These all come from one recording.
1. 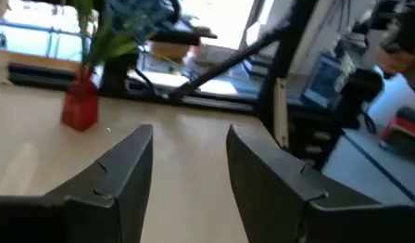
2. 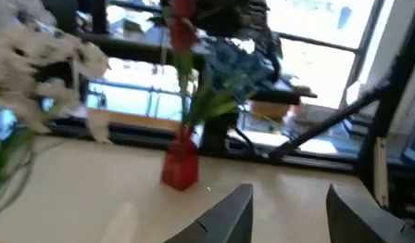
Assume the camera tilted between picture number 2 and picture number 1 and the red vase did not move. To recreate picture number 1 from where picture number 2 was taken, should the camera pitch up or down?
down
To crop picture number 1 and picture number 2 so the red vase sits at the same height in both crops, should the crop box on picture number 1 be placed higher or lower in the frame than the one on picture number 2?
higher
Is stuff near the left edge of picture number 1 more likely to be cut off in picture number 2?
no
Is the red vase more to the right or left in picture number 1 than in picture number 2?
left
